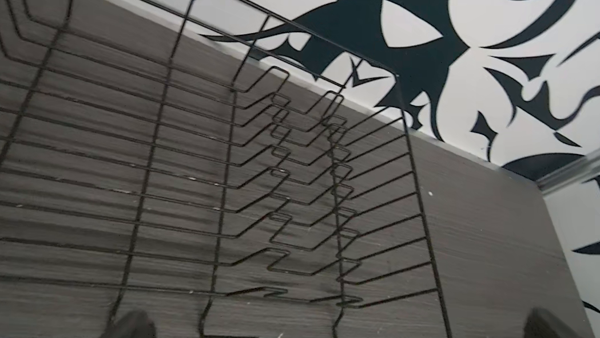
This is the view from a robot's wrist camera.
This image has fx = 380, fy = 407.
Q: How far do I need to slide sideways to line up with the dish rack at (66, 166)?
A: Left by 10 inches.
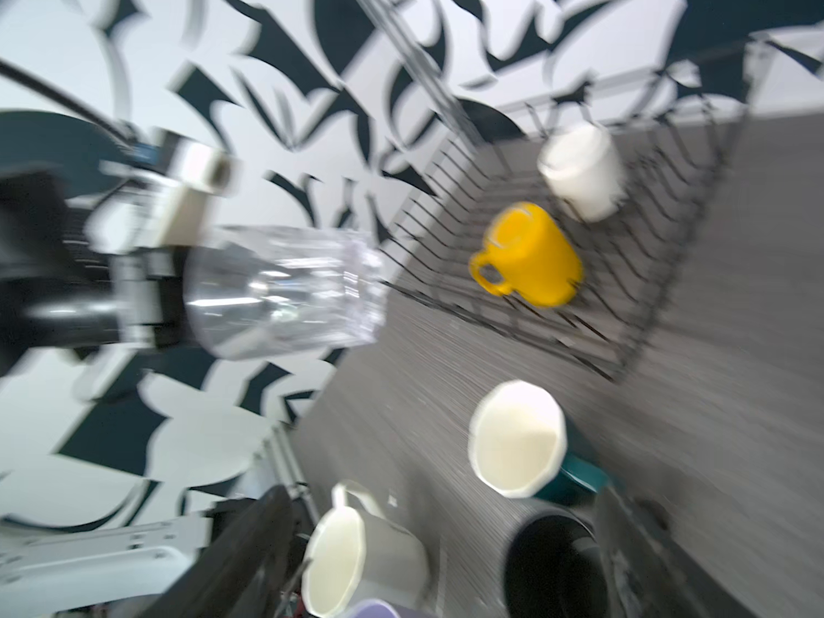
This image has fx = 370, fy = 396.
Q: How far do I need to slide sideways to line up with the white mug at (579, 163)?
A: Right by 6 inches.
